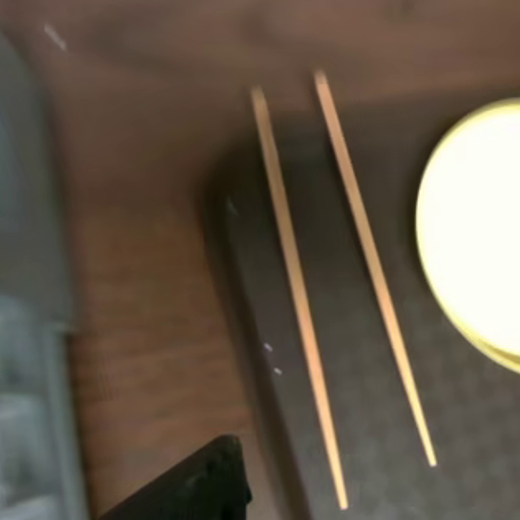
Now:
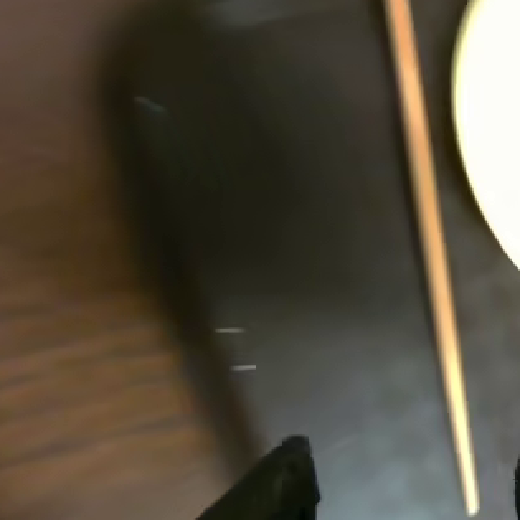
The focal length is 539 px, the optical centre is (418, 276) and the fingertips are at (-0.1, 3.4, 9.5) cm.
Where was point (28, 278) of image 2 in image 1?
[149, 306]
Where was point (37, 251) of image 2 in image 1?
[155, 291]
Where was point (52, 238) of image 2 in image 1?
[165, 283]
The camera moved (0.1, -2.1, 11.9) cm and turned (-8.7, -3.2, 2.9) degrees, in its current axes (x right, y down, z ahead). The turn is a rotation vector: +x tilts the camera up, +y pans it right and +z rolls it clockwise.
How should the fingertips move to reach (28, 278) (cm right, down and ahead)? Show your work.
In image 1: (149, 306)
Lens distortion: small
Without the rotation = (149, 306) rotated by (8.7, 3.2, -2.9) degrees = (185, 237)
Shift in x = 185 − 28 = 157 px
Pixels from centre = 185 − 418 = -233 px
Depth = (focal length × move right − pixels from centre × move ahead) ÷ shift = (539 × 0.1 − (-233) × 11.9) ÷ 157 = (53.9 − (-2772.7)) ÷ 157 = 2826.6 ÷ 157 = 18.0 cm
Right of the camera ≈ -13.2 cm
Down from the camera ≈ 0.1 cm
From the fingertips = (right, down, depth) − fingertips = (-13.2, 0.1, 18.0) − (-0.1, 3.4, 9.5) = (-13.1, -3.3, 8.5) cm
Between the fingers? no
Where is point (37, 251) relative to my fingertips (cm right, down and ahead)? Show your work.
In image 1: (155, 291)
Lens distortion: small
Without the rotation = (155, 291) rotated by (8.7, 3.2, -2.9) degrees = (189, 222)
Shift in x = 189 − 37 = 152 px
Pixels from centre = 189 − 418 = -229 px
Depth = (focal length × move right − pixels from centre × move ahead) ÷ shift = (539 × 0.1 − (-229) × 11.9) ÷ 152 = (53.9 − (-2725.1)) ÷ 152 = 2779 ÷ 152 = 18.3 cm
Right of the camera ≈ -13.1 cm
Down from the camera ≈ -0.9 cm
From the fingertips = (right, down, depth) − fingertips = (-13.1, -0.9, 18.3) − (-0.1, 3.4, 9.5) = (-13.0, -4.3, 8.8) cm
Between the fingers? no
